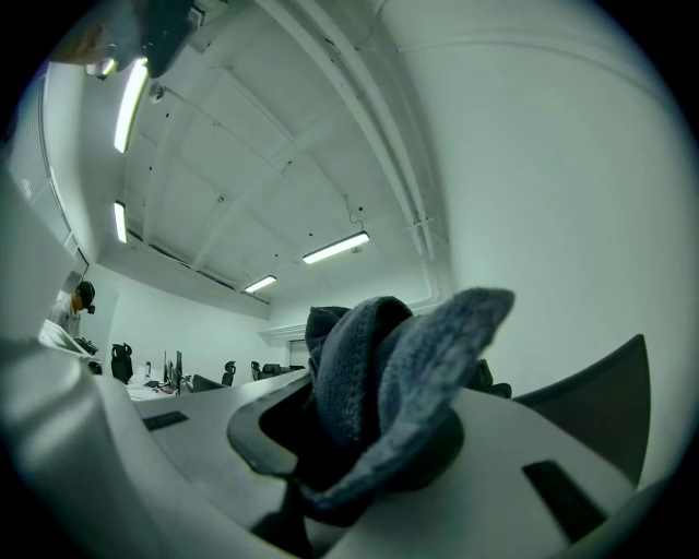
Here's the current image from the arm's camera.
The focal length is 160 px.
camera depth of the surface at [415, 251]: 3.142 m.
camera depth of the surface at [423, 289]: 2.887 m.
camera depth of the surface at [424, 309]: 2.776 m.
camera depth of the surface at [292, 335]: 4.598 m.
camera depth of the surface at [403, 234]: 2.930 m.
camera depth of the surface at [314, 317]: 0.111 m.
